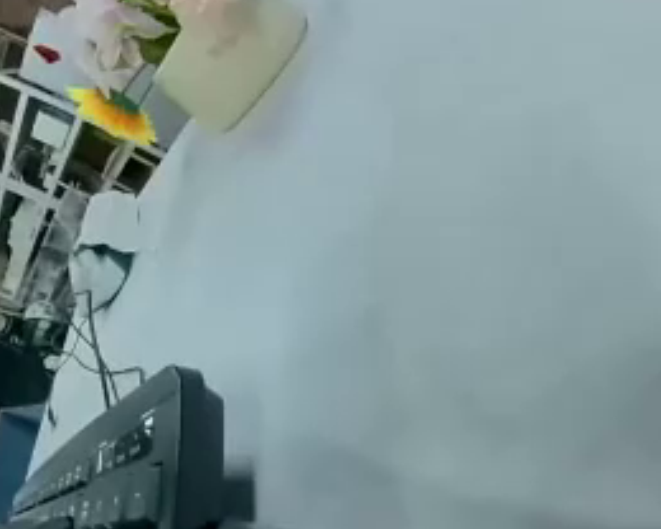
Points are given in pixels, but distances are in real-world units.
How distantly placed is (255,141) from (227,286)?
0.117 meters

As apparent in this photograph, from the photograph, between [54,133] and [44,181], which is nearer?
[54,133]

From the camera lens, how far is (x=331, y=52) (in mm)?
242

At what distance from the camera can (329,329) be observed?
0.477 feet

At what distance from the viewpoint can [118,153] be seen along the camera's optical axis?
259.1cm

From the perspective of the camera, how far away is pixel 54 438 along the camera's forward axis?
13.32 inches

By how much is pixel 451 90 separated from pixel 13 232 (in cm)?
403.4

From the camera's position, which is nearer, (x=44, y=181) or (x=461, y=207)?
(x=461, y=207)

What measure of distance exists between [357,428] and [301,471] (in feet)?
0.083

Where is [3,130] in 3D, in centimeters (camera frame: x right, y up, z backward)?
(-234.5, 119.5, -220.8)

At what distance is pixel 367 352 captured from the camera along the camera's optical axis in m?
0.129

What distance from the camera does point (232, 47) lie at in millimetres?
272

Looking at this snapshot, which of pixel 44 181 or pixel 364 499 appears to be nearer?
pixel 364 499

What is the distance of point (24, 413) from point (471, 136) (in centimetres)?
140.4

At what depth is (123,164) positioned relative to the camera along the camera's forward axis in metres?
2.624

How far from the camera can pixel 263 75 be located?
11.56 inches

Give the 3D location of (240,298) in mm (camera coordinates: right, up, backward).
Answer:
(-45, -17, -197)

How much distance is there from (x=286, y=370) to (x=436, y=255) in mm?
69

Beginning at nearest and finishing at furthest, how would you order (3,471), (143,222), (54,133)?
(143,222) → (3,471) → (54,133)

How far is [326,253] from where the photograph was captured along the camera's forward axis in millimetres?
167

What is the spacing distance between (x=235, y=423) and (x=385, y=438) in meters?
0.074

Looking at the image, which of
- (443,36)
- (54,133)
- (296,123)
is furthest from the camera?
(54,133)

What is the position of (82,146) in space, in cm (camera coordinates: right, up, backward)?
(-211.7, 119.3, -298.6)
